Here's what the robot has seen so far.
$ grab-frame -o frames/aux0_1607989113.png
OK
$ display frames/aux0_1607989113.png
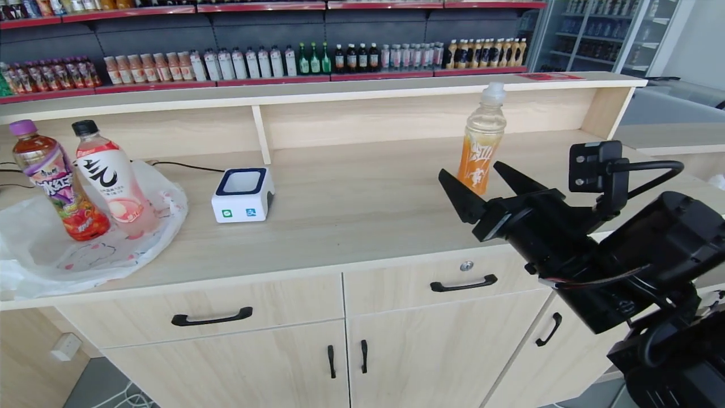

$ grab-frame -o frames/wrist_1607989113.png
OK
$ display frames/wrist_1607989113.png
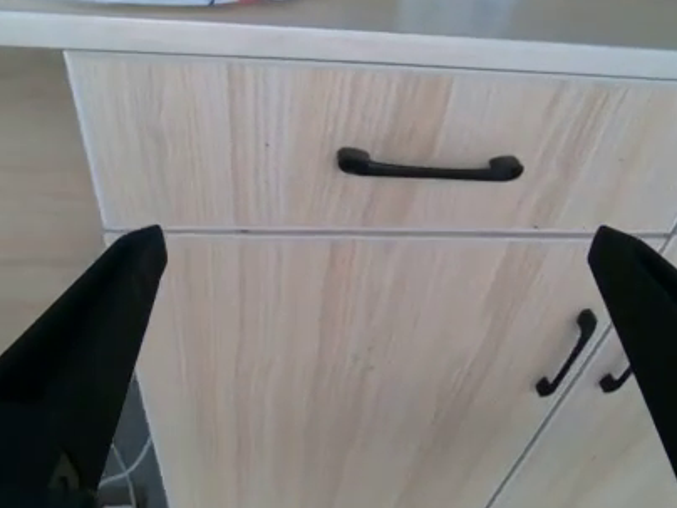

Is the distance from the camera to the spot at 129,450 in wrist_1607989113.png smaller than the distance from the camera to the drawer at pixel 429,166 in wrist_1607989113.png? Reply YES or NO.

NO

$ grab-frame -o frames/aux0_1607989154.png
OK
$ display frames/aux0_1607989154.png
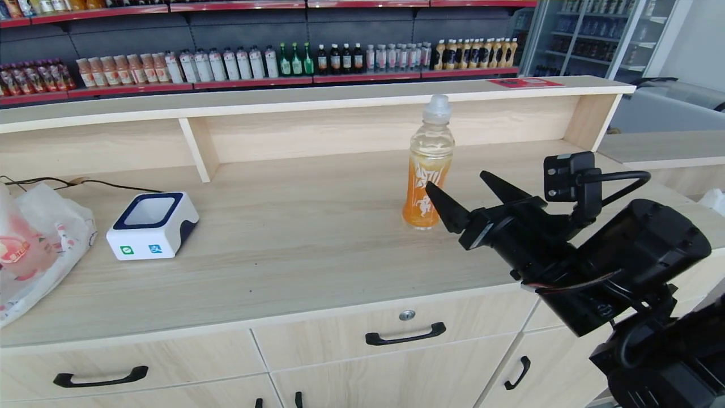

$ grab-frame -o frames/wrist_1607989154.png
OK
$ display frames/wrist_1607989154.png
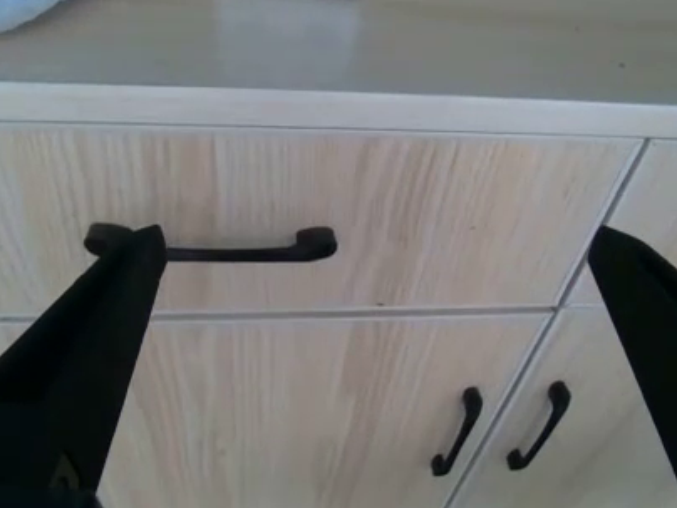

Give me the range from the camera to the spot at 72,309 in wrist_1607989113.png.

about 9.3 cm

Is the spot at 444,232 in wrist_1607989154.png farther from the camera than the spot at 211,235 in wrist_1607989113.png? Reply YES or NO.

NO

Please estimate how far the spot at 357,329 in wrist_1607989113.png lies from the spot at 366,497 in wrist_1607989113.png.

about 36.4 cm

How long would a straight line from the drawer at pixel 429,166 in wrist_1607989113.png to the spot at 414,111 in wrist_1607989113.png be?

about 4.8 cm

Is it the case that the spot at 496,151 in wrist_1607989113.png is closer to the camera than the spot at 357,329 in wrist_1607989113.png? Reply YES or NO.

YES

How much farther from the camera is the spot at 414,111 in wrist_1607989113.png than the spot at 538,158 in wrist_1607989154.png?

7.1 cm

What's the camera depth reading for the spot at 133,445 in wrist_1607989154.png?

about 43.0 cm

